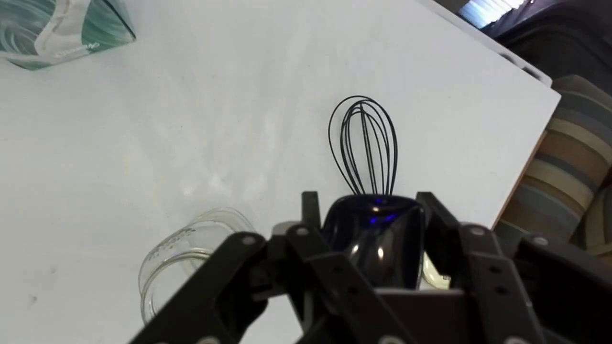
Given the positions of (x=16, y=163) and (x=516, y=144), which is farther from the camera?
(x=516, y=144)

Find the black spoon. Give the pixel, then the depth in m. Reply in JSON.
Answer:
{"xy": [375, 239], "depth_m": 0.151}

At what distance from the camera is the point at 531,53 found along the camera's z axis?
0.71 meters

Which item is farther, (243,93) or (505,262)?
(243,93)

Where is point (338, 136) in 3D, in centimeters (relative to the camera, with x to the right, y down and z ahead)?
(3.8, -4.3, 40.7)

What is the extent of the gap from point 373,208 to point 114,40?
35.3cm

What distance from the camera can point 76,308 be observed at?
0.37 meters

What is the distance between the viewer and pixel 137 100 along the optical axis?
38.3cm

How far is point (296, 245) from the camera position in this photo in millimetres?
115

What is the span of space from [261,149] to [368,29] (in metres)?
0.19

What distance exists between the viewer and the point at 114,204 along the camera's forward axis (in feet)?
1.24

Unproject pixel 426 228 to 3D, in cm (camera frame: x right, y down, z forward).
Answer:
(5.3, 2.5, 15.6)

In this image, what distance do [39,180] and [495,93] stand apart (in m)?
0.53

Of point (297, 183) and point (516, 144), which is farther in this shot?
point (516, 144)

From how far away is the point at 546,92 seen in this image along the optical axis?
0.44 meters

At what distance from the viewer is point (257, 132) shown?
39.7 cm

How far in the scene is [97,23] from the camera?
340 millimetres

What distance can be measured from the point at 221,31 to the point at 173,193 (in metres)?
0.19
